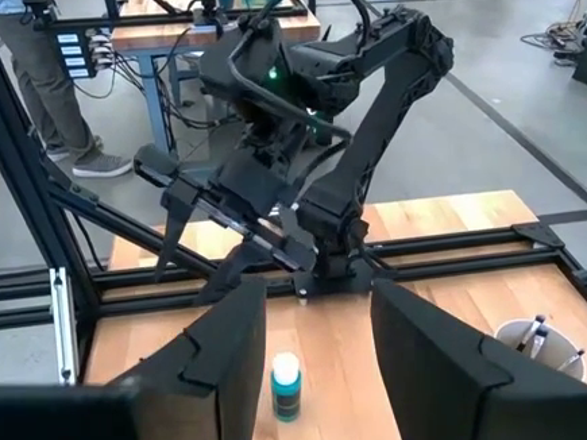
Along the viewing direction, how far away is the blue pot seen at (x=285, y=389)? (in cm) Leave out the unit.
46.9

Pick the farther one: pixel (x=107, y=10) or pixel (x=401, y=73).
pixel (x=107, y=10)

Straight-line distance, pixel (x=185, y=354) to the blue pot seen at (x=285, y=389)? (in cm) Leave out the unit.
43.3

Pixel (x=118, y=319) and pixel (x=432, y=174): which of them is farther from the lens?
pixel (x=432, y=174)

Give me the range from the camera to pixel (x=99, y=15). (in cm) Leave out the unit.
170.1

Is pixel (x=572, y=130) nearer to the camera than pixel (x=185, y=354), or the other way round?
pixel (x=185, y=354)

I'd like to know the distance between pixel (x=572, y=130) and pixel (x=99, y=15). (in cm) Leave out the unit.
272.2

